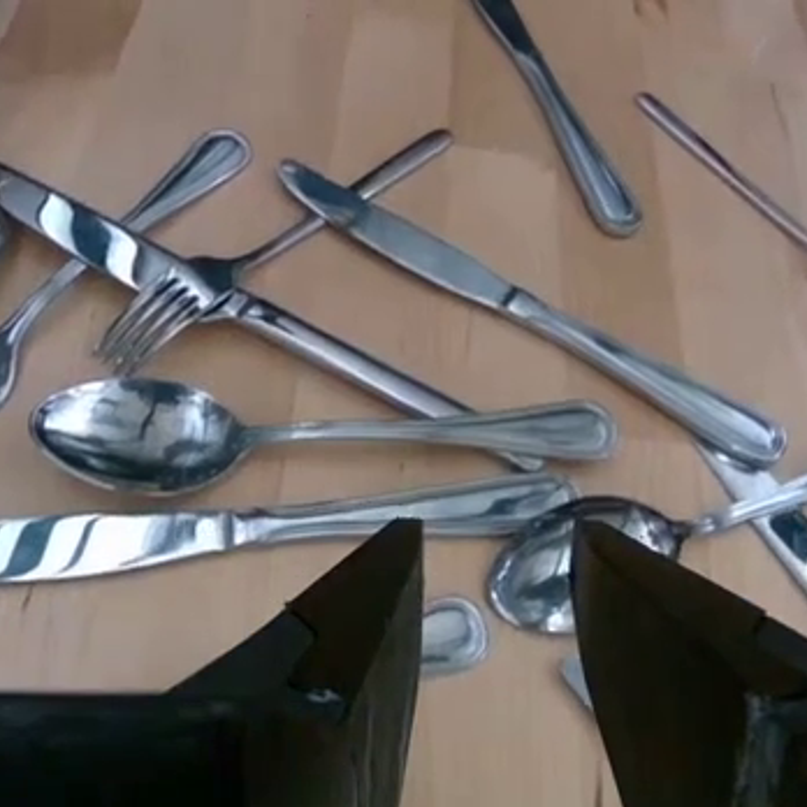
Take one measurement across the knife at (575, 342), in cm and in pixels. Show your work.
Physical size ~ 21.1 cm
Opposite edges: (281, 180), (781, 455)
Apparent size = sqrt((781 - 281)**2 + (455 - 180)**2) = 571 px
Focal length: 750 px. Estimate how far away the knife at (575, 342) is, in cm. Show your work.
Distance = focal length * physical size / apparent size = 750 * 21.1 / 571 = 27.7 cm
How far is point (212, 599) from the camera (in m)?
0.217
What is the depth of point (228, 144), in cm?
29.7
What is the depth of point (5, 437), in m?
0.230
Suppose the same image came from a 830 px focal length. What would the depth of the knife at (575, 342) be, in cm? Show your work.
Distance = focal length * physical size / apparent size = 830 * 21.1 / 571 = 30.7 cm
